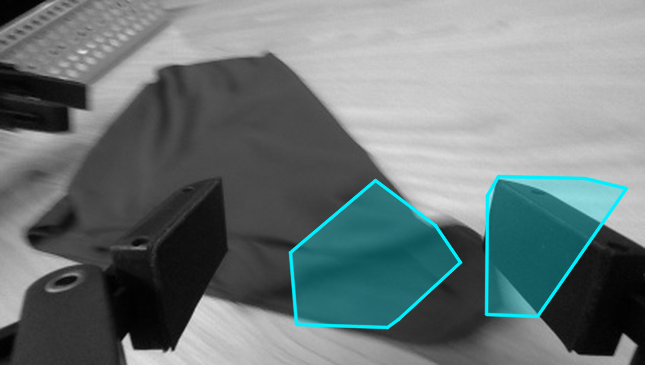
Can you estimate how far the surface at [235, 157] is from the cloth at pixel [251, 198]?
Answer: The distance is about 4.2 cm.
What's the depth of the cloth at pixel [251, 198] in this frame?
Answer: 18.6 cm or so.
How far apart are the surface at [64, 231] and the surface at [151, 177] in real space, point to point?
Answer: The distance is about 7.0 cm.
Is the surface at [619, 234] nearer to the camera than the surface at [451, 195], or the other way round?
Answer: The surface at [619, 234], it seems.
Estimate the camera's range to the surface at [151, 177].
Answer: Estimated at 23.3 cm.
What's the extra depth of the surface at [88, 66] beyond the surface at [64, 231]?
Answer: Just about 23.2 cm.
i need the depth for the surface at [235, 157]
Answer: Around 21.5 cm.
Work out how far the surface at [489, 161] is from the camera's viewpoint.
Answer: Somewhere near 15.7 cm.
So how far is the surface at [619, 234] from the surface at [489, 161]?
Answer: Roughly 9.8 cm.
